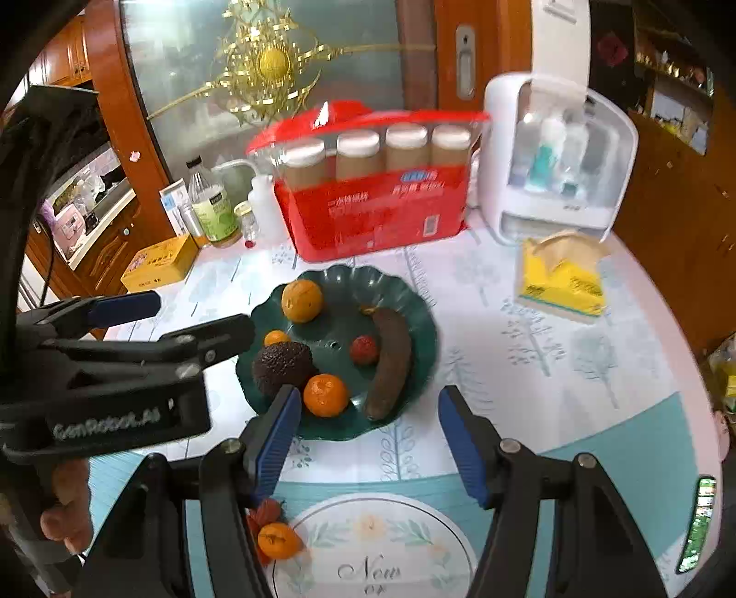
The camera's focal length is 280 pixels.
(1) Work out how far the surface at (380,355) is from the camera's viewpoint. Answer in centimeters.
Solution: ~29.6 cm
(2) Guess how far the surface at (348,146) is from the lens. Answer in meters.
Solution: ~0.298 m
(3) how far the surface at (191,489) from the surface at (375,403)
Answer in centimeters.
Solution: ~20.4 cm
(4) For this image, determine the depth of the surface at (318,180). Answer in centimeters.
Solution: ~31.5 cm
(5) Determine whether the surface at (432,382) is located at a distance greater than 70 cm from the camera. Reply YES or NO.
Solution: NO
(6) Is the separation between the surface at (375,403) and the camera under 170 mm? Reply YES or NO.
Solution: NO
